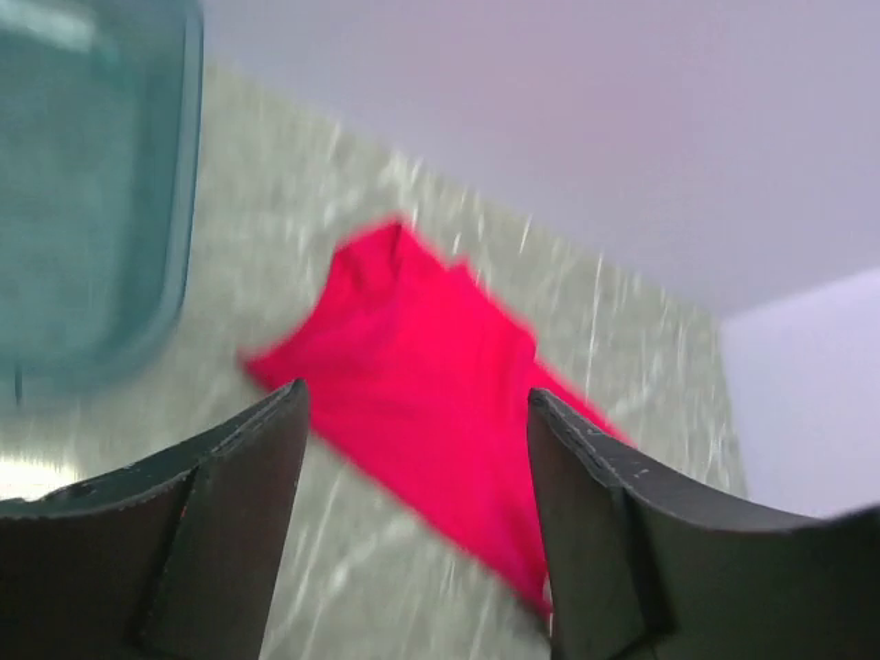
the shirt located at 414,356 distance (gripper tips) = 37.6 cm
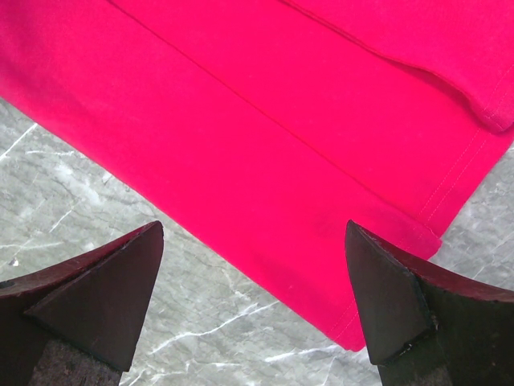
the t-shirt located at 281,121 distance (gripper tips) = 11.1 cm
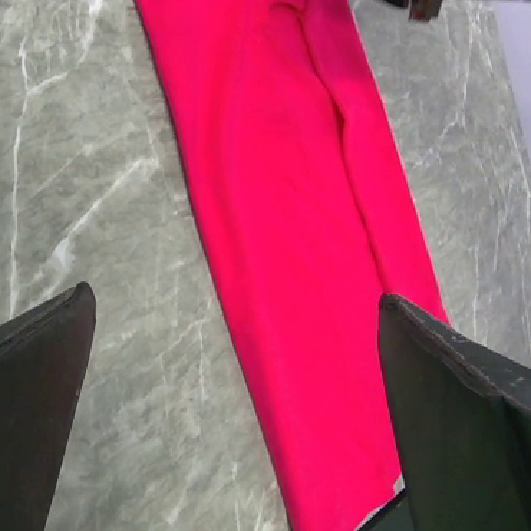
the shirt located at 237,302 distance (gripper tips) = 24.6 cm
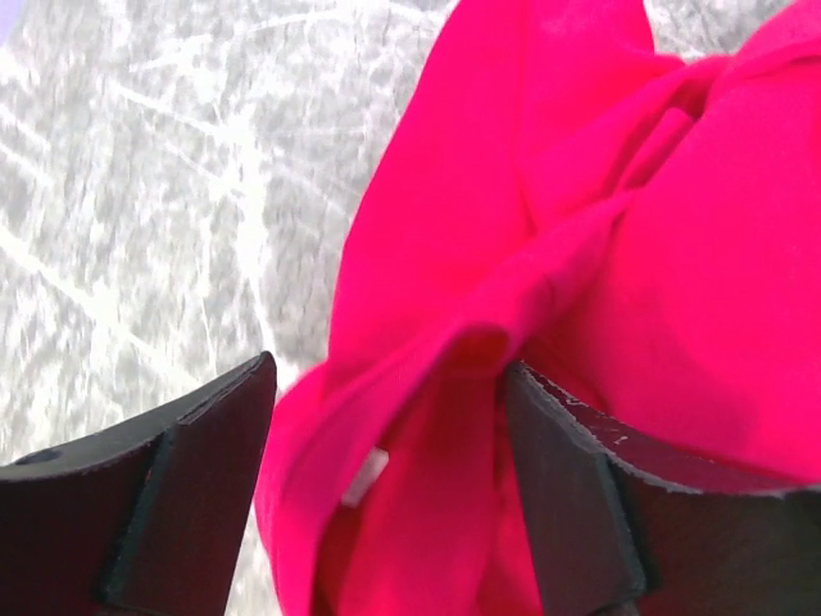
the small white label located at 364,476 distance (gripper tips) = 5.0 cm
